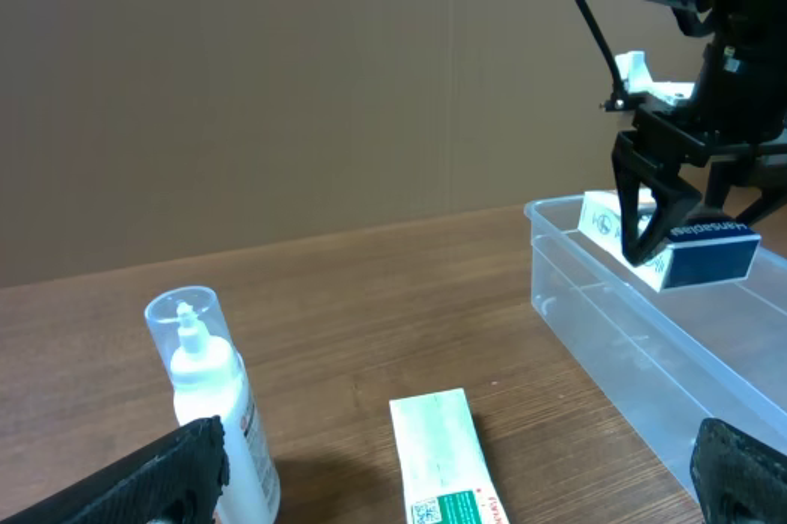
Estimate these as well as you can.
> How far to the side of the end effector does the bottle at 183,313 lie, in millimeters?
left: 120 mm
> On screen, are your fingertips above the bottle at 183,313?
no
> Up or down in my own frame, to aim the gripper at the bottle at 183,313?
down
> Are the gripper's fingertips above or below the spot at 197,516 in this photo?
above
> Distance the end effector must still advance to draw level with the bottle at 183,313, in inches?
about 4.3 in
